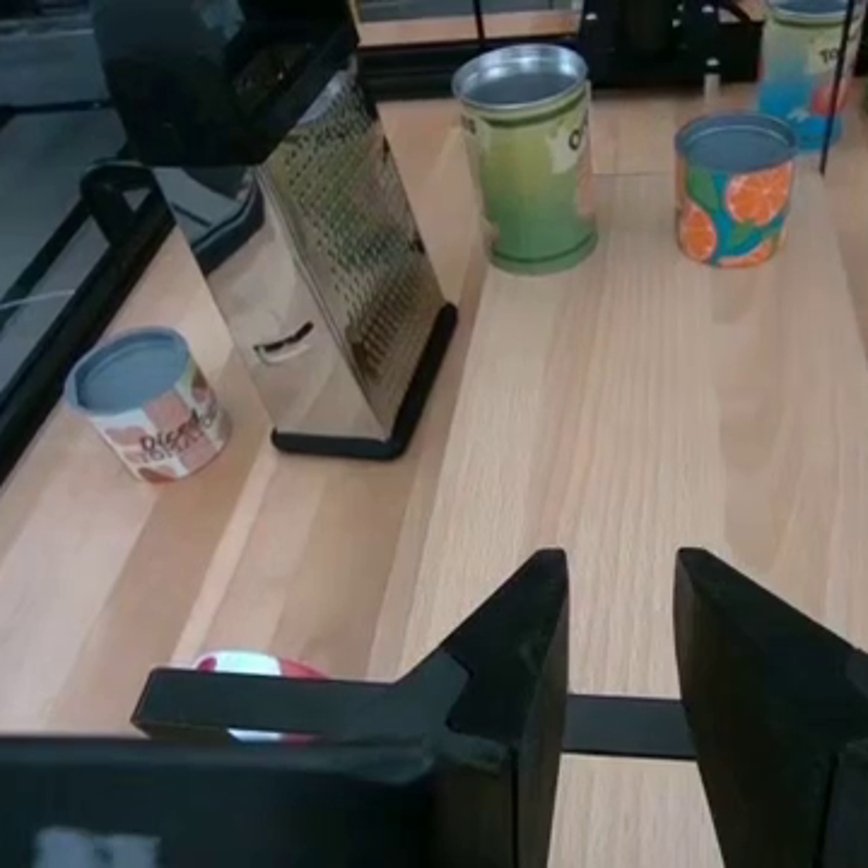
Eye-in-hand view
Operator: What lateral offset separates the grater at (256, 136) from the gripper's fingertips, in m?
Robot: left by 0.120 m
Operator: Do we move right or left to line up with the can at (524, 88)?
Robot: left
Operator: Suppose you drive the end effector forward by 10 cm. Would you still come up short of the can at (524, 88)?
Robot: yes
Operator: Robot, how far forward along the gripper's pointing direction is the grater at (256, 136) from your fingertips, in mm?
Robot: about 220 mm
